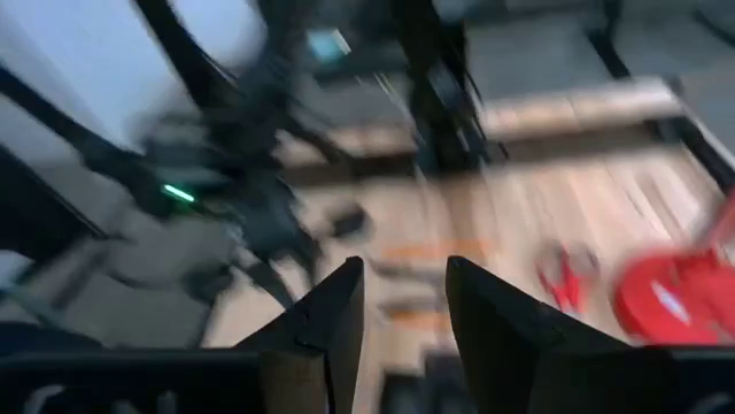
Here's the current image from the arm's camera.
[request] If you want to line up with the red-handled scissors at 567,266, is it a left or a right move?
Options: right | left
[reply] right
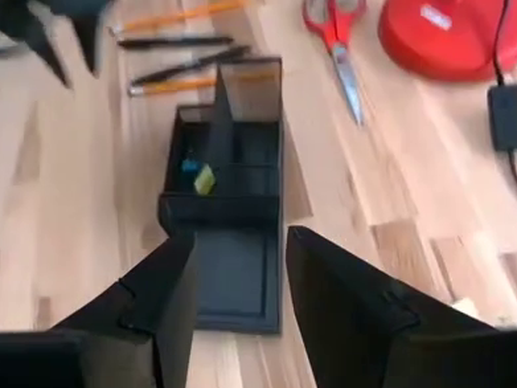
[request] If you want to line up with the dark pen at 138,82, is it a left or a right move?
Options: left | right
[reply] left
